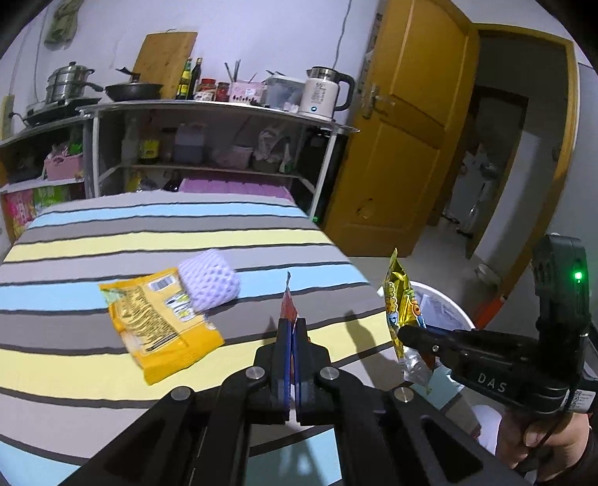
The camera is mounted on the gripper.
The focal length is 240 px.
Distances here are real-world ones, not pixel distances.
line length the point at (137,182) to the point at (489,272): 290 cm
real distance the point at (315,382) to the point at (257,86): 113 cm
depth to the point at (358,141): 106 cm
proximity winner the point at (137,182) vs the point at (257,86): The point at (257,86)
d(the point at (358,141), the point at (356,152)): 6 cm
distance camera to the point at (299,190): 136 cm
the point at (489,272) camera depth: 180 cm
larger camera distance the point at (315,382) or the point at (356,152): The point at (356,152)
